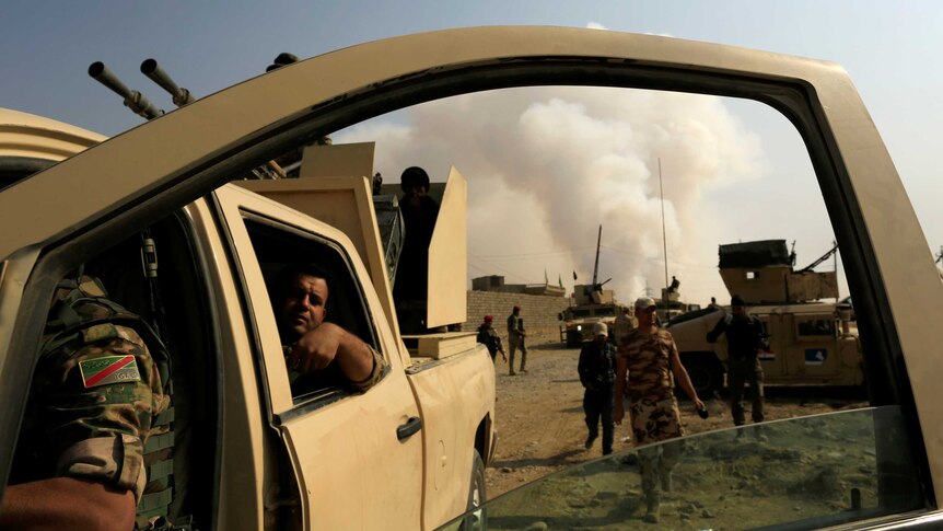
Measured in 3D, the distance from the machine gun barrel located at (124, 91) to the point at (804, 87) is 8.8 feet.
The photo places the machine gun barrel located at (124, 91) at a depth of 12.6 feet.
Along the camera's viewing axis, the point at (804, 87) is 9.3 feet out.
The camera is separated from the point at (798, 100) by 9.3 feet.
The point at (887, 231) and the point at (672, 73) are 2.7 feet apart.
